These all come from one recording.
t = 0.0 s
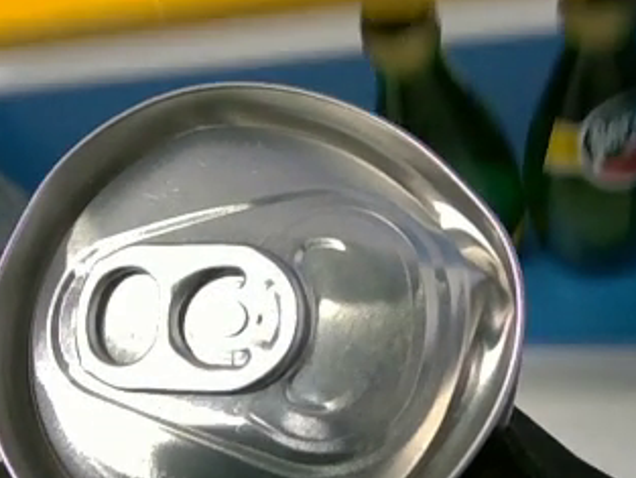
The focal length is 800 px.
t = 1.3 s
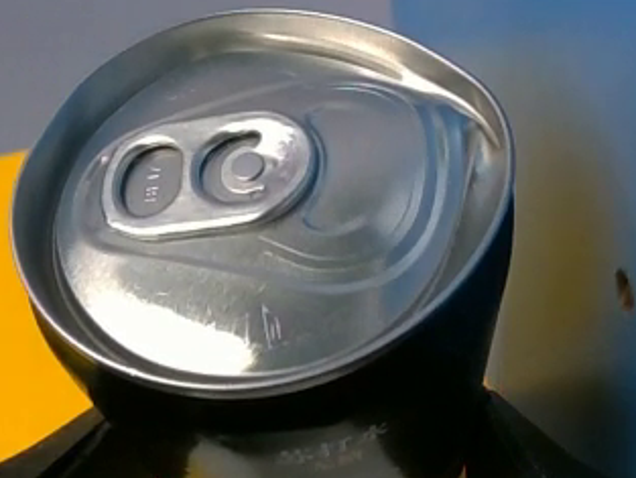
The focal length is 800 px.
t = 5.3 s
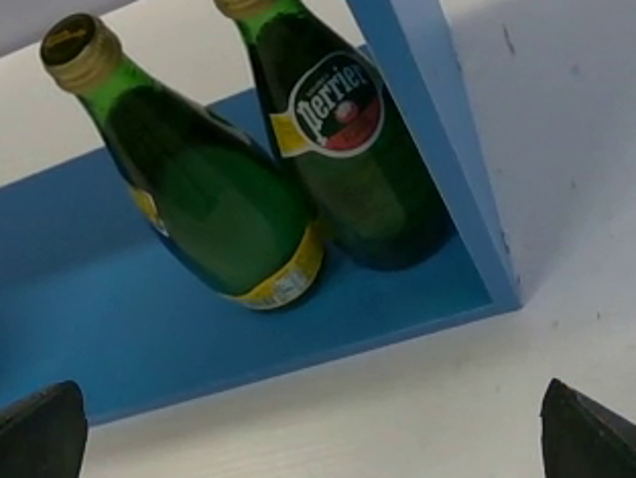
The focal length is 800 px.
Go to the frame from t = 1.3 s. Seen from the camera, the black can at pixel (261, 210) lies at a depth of 9 cm.
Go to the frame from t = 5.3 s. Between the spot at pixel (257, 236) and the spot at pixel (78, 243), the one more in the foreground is the spot at pixel (257, 236).
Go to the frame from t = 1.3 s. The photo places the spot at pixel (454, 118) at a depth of 10 cm.
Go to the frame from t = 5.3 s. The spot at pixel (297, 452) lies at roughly 40 cm from the camera.
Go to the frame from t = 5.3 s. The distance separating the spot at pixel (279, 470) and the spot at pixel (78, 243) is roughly 22 cm.
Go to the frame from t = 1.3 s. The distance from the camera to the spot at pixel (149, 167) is 10 cm.
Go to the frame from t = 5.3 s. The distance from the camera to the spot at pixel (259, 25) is 30 cm.
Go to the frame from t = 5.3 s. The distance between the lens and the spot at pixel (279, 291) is 41 cm.
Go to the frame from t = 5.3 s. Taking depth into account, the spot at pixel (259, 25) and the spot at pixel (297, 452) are 21 cm apart.
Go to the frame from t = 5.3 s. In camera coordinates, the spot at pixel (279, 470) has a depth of 40 cm.
